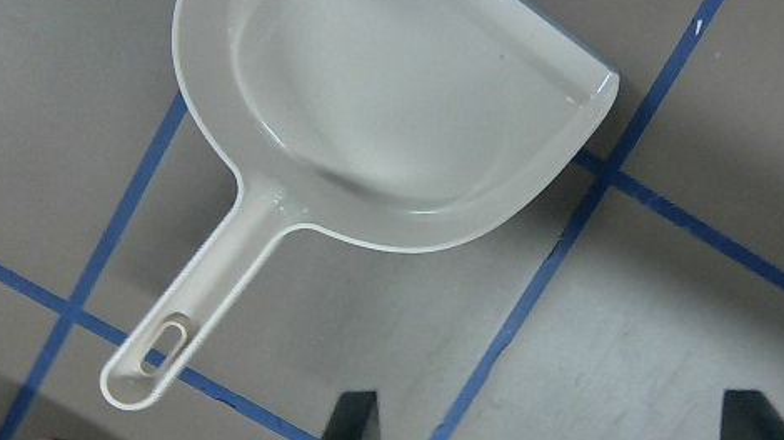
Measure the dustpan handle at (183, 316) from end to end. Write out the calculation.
Actual size ≈ 14.7 cm
Edges: (115, 403), (276, 200)
Apparent size = sqrt((276 - 115)^2 + (403 - 200)^2) = 259 px
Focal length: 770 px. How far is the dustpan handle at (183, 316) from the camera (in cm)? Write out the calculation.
Distance from the camera = focal length * actual size / apparent size = 770 * 14.7 / 259 = 43.7 cm
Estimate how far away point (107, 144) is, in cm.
47.0
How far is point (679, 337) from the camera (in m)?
0.50
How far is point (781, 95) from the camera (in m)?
0.49
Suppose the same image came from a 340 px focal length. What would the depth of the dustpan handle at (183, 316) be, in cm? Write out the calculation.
Distance from the camera = focal length * actual size / apparent size = 340 * 14.7 / 259 = 19.3 cm
